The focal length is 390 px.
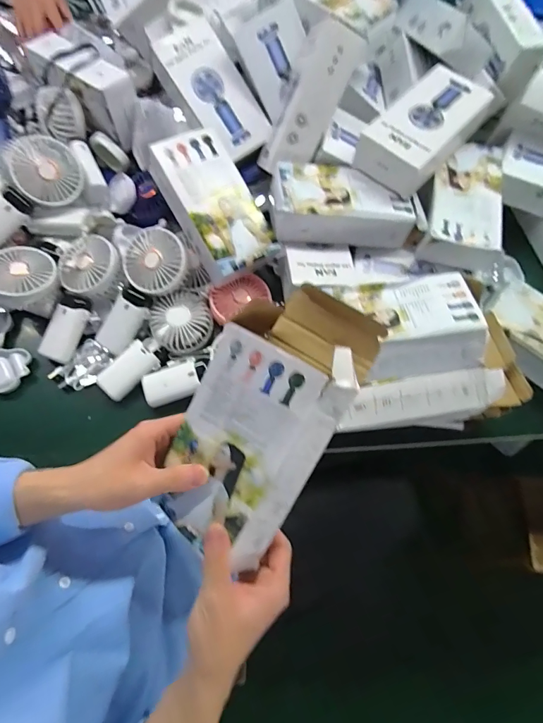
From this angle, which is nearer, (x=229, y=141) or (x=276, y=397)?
(x=276, y=397)

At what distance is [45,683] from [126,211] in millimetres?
566

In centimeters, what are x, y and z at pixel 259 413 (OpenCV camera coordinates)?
(-1.1, 4.5, 33.9)

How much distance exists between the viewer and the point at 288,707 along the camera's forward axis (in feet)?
3.590

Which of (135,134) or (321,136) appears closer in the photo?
(321,136)

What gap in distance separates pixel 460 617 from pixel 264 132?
1345mm

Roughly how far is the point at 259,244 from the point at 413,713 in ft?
4.165

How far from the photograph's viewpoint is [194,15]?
0.618 metres

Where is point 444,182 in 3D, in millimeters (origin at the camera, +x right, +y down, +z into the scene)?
(250, -258, 569)

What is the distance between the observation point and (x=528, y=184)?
1.871ft

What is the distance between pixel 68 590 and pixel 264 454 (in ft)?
0.792

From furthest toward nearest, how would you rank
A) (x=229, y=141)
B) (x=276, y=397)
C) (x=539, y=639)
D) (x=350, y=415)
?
(x=539, y=639), (x=229, y=141), (x=350, y=415), (x=276, y=397)

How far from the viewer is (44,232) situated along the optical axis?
575 millimetres

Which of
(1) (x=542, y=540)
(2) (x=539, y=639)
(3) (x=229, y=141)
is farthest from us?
(2) (x=539, y=639)

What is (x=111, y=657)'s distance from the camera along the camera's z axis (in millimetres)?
360

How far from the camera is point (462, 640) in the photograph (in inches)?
43.76

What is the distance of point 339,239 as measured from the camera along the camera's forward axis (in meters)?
0.562

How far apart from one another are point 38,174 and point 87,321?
0.208 meters

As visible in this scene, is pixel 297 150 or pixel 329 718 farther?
pixel 329 718

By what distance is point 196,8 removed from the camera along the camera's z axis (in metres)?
0.627

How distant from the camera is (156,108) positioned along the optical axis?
0.610m

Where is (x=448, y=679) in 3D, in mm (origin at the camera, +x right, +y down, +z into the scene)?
(480, 862, 1066)
